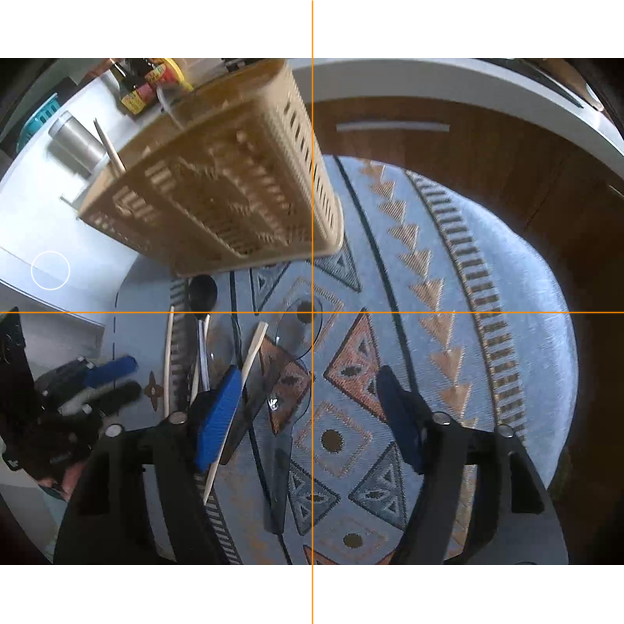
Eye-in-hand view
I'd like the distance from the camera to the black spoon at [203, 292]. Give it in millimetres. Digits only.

218

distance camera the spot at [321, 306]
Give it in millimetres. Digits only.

195

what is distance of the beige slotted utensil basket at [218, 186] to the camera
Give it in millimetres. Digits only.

127

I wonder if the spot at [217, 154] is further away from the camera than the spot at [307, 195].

Nope

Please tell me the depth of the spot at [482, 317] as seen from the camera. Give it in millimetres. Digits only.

156

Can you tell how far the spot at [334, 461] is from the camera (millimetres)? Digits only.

161

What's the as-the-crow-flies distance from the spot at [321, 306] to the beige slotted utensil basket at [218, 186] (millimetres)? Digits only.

120

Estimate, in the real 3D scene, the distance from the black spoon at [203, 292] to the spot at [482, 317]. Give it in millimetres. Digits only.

251

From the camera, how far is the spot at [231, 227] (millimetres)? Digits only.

172

